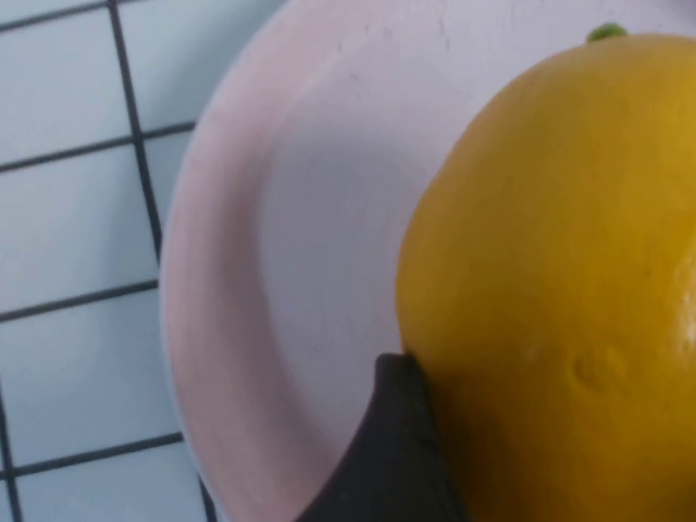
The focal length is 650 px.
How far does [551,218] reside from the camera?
86 mm

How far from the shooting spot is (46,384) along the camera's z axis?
0.179 metres

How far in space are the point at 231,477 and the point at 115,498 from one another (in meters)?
0.041

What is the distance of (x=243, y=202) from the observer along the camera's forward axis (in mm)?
174

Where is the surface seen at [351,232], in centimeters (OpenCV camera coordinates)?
(0.2, -1.0, 17.6)

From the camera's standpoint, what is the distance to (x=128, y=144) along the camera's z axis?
0.186 meters

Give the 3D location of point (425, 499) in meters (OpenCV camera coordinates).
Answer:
(0.008, 0.023, 0.067)

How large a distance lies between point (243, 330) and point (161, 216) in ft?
0.134

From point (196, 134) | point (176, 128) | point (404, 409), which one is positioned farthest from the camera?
point (176, 128)

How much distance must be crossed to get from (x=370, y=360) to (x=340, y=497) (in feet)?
0.342

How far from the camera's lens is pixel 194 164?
0.164m

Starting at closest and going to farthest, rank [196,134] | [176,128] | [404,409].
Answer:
[404,409] → [196,134] → [176,128]

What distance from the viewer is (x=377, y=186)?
177 mm

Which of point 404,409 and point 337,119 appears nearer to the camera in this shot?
point 404,409

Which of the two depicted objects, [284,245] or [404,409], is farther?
[284,245]

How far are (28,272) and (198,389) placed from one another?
64 millimetres

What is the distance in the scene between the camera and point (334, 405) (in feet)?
0.560

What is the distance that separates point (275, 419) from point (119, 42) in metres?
0.116

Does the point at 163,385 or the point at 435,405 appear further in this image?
the point at 163,385

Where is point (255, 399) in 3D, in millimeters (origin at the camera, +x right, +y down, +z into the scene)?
(-23, 33, 167)

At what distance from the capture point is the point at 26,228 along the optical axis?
18.4 cm

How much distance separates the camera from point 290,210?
0.581ft

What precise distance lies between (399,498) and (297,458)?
0.343 ft
